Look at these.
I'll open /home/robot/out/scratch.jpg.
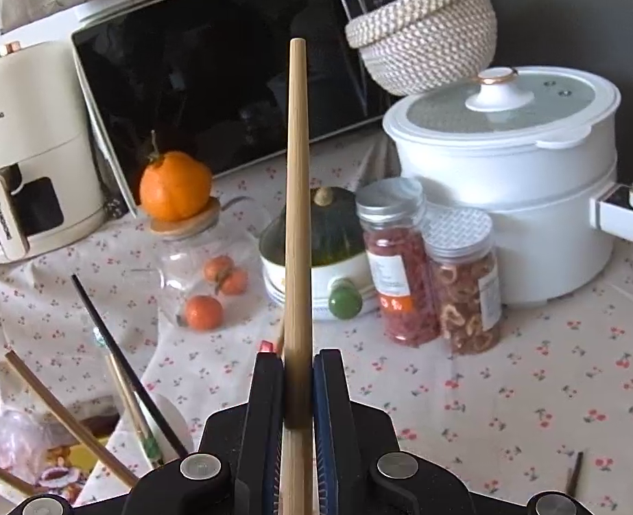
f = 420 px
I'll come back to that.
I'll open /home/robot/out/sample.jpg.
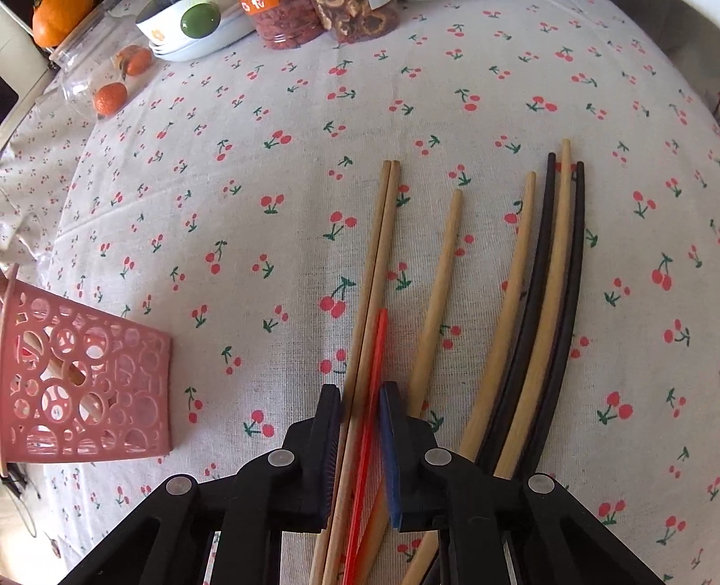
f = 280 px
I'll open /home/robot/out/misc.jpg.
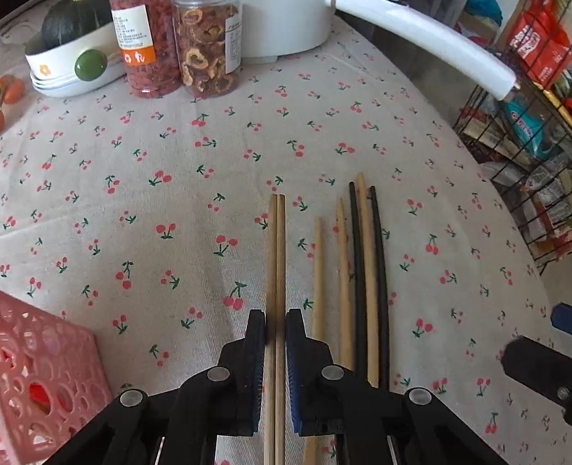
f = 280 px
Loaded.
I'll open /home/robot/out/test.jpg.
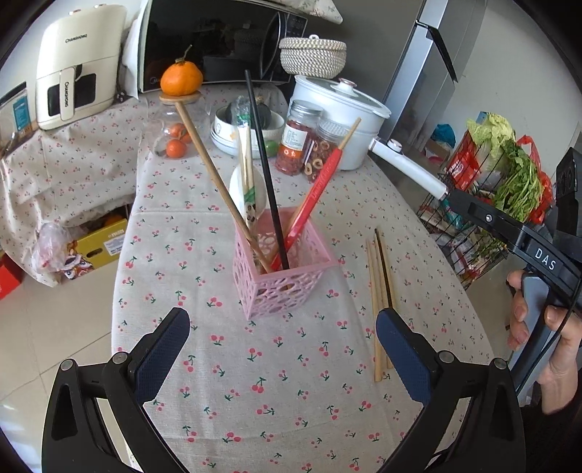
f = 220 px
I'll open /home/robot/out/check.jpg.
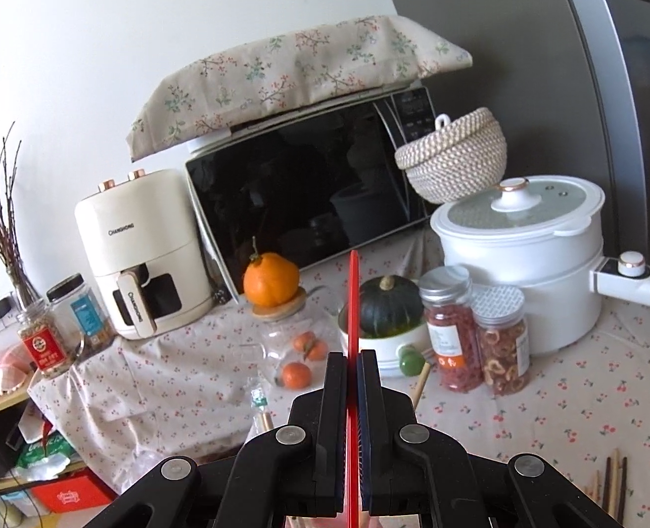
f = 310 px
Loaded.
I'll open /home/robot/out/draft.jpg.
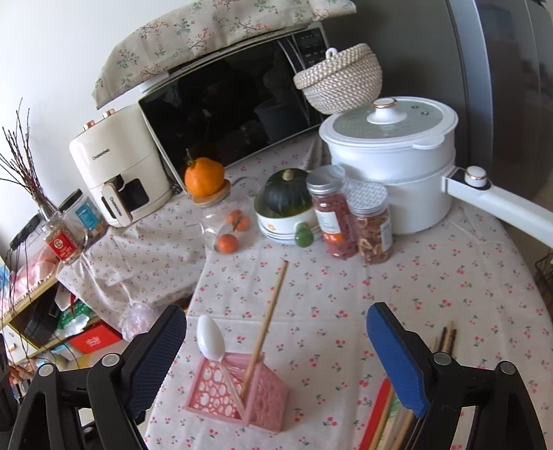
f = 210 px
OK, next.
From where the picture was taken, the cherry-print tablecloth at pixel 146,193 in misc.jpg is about 18.6cm away.
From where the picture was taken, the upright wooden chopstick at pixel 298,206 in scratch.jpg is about 15.1cm away.
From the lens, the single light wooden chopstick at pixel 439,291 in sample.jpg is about 12.7cm away.
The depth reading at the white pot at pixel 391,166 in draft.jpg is 31.3cm.
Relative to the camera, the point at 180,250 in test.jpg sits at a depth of 27.0cm.
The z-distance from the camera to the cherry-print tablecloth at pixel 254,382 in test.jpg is 19.6cm.
